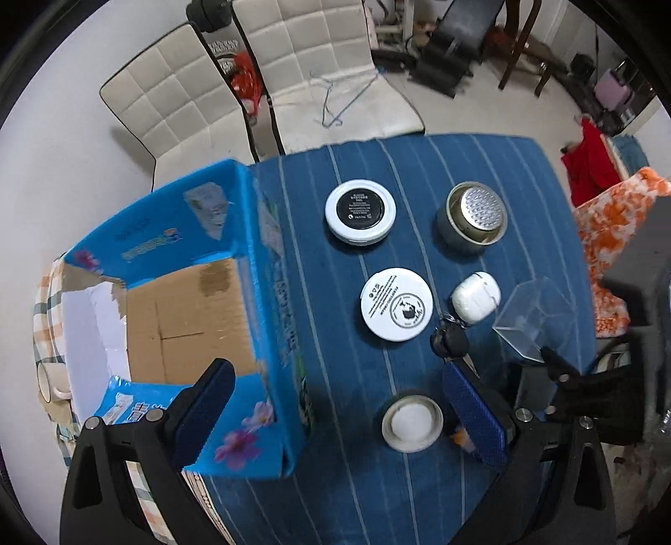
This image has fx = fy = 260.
In reality, the white round case at (396, 303) is 6.6 centimeters wide.
The vector from the keys at (451, 341) to the blue striped tabletop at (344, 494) has a length of 21.7 centimeters.
The blue cardboard box at (268, 318) lies at a distance from the metal tin at (472, 218) of about 19.5 centimeters.
Taking depth into account, the white earbud case at (476, 297) and the small round tin at (412, 420) are 13.6 centimeters apart.
